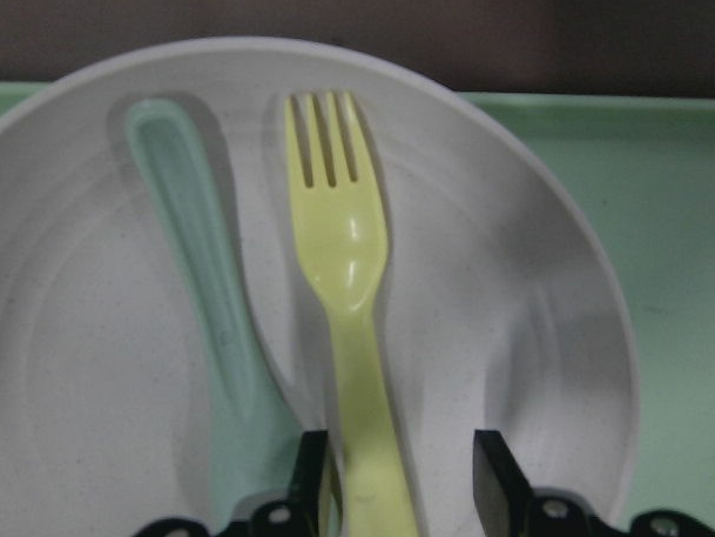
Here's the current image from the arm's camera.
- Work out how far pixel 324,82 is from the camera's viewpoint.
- About 0.132 meters.
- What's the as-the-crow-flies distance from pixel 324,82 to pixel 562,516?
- About 0.109 meters.
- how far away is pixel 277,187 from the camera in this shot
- About 0.151 meters.
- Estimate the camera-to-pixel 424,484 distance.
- About 0.171 meters.
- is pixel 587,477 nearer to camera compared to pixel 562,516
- No.
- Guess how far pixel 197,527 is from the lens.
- About 0.107 meters.
